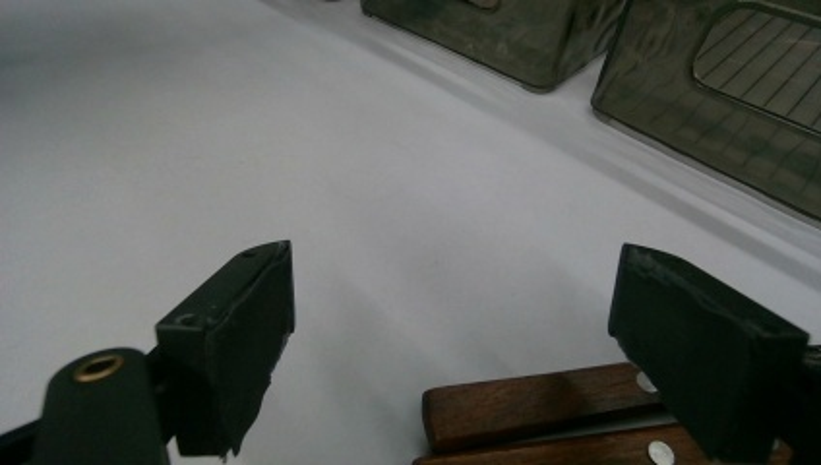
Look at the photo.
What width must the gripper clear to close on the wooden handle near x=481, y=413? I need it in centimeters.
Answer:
1.4cm
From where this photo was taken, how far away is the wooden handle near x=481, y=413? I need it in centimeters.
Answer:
11.0cm
